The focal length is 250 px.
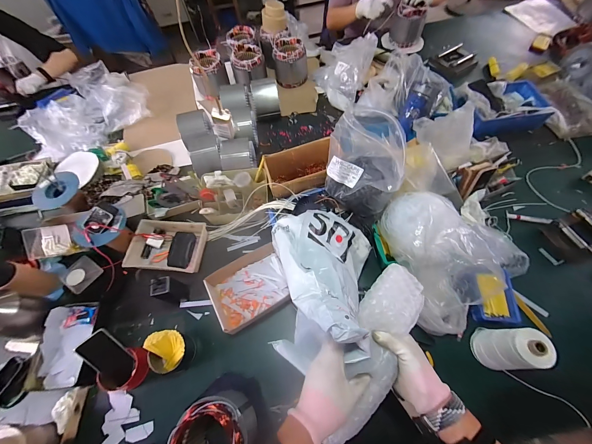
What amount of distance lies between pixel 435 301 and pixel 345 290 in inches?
11.77

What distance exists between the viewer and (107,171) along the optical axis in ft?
3.47

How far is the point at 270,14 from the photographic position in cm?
115.9

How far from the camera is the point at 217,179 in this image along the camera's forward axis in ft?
2.90

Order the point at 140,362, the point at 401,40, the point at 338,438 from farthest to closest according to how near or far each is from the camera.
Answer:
the point at 401,40 → the point at 140,362 → the point at 338,438

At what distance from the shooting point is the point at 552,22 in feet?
4.82

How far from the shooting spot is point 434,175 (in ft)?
2.65

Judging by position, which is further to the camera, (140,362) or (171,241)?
(171,241)

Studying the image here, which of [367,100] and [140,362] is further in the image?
[367,100]

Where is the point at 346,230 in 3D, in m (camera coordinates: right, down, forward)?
(0.139, 0.025, 0.694)

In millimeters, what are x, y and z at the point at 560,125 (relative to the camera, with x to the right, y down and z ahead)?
(1059, -389, 1003)

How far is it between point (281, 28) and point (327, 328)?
138.0 centimetres

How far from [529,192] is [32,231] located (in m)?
1.75

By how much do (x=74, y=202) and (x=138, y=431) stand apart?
0.75 m

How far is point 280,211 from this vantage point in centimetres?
81.6

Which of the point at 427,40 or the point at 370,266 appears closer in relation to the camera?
the point at 370,266

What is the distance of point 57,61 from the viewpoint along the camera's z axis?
1.29 metres

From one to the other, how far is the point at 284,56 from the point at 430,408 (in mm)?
1300

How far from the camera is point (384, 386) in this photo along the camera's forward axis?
1.388ft

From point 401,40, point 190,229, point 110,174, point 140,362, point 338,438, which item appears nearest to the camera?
point 338,438

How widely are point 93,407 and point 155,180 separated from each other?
75.4 centimetres

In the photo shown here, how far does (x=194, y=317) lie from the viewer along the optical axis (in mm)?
781

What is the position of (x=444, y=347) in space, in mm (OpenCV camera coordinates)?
(610, 516, 1030)
